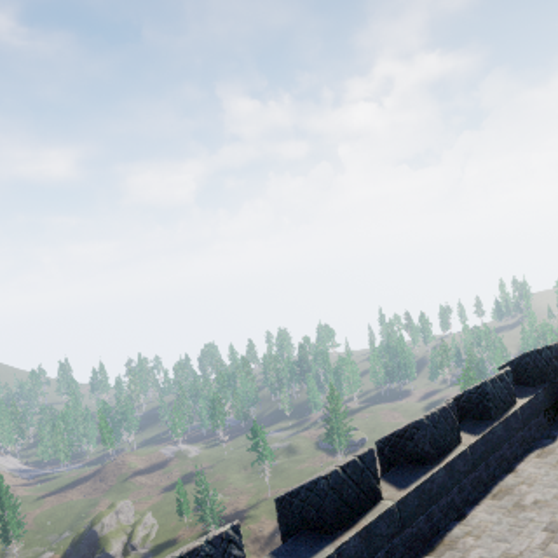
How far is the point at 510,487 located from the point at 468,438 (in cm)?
125

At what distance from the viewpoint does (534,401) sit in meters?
13.5

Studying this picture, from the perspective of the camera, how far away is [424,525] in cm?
955

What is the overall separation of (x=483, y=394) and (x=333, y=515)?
558 cm

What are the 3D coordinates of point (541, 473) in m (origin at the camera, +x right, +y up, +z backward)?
(5.65, -4.20, -11.36)

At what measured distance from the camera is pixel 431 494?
9.81 m

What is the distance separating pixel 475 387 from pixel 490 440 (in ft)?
4.31

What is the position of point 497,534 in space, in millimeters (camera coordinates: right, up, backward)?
(3850, -4484, -9328)

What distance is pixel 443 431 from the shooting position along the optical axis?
10820 millimetres

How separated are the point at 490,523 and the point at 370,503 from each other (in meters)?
2.54

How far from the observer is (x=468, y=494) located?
10.7m

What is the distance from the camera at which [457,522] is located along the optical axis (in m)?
10.1

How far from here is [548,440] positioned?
518 inches

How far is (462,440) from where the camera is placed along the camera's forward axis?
11375mm

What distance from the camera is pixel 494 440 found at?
11.7m

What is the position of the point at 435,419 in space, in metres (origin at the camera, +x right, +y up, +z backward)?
(3.12, -2.80, -10.67)

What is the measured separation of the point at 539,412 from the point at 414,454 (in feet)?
16.7
